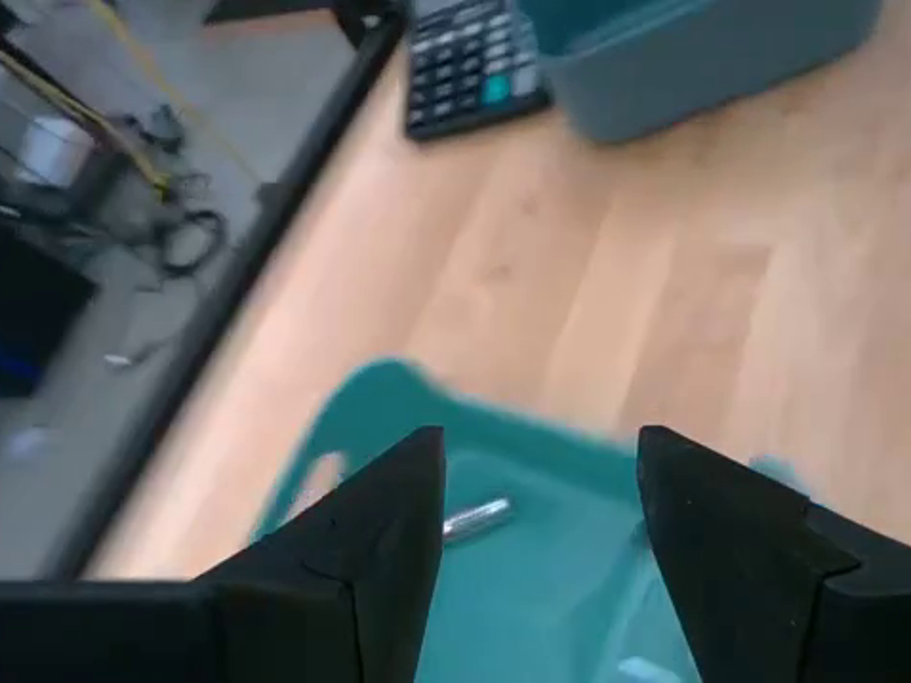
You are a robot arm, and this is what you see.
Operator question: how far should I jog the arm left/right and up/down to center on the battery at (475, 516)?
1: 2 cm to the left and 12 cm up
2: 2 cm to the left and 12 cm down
2
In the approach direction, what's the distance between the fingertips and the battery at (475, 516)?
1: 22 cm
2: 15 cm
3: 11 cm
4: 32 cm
2
